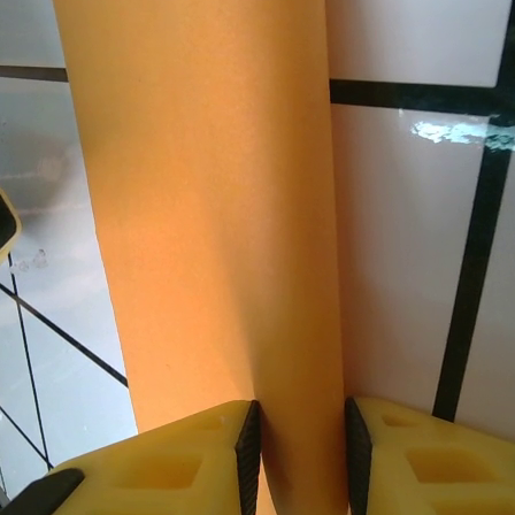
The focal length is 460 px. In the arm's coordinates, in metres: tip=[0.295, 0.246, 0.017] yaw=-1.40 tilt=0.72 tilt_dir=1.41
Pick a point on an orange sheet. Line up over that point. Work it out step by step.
Orange sheet: at (198, 71)
Where the gripper would land: (303, 421)
Offset right in the image ≈ -0.016 m
Offset up in the image ≈ 0.069 m
Image right, in the arm's axes = (cos(yaw), sin(yaw)) = (cos(-1.40), sin(-1.40)) = (0.170, -0.985)
Image up, in the arm's axes = (-sin(yaw), cos(yaw)) = (0.985, 0.170)
Move = offset right * image right + offset up * image up = -0.016 * (0.170, -0.985) + 0.069 * (0.985, 0.170) = (0.065, 0.027) m
Goal = tip + move = (0.295, 0.246) + (0.065, 0.027) = (0.360, 0.273) m
Length of the move = sqrt(0.065^2 + 0.027^2) = 0.070 m
Lined up before moving (within 0.02 m)? 0.070 >= 0.02, so no
